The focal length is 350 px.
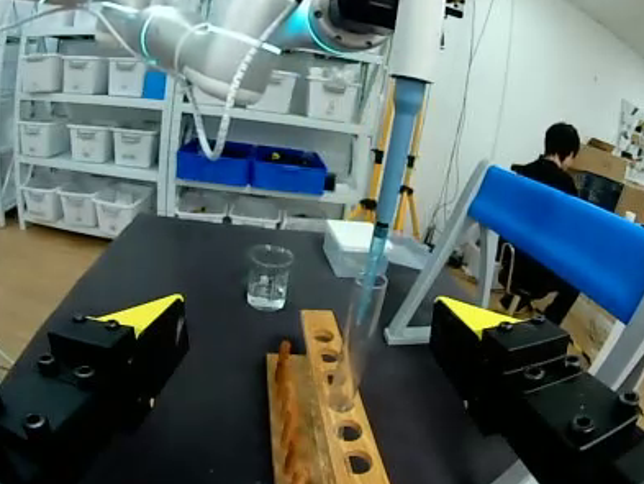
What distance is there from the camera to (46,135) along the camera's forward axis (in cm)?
156.5

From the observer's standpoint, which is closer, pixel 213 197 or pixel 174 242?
pixel 174 242

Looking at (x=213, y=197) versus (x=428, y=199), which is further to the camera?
(x=428, y=199)

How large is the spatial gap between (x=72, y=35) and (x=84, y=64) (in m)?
0.353

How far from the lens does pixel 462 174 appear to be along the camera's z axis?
2.646 m

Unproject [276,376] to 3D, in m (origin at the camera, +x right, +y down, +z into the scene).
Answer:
(-0.049, 0.149, 0.359)

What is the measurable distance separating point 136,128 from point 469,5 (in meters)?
2.726

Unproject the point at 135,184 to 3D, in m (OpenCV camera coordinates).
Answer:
(-1.267, -0.348, 2.084)

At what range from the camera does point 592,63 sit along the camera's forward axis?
7.972ft

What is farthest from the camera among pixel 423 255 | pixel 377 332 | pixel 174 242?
pixel 423 255

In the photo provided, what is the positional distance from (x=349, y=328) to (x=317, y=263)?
459 mm

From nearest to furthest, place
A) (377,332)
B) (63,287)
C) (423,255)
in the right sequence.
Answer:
(377,332) → (423,255) → (63,287)

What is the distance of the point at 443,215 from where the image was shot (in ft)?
9.046

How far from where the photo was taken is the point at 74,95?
152.8cm

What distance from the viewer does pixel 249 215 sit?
2175 millimetres

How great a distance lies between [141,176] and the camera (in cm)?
183.0

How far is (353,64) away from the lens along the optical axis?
1667 millimetres

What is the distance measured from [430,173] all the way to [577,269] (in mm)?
2500

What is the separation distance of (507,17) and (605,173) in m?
1.826

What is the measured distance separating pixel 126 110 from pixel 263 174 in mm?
1193

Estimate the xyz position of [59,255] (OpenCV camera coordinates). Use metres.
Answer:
(-1.611, 0.160, 1.703)

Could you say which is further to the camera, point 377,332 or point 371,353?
point 377,332

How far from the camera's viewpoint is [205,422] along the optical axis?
0.995 ft
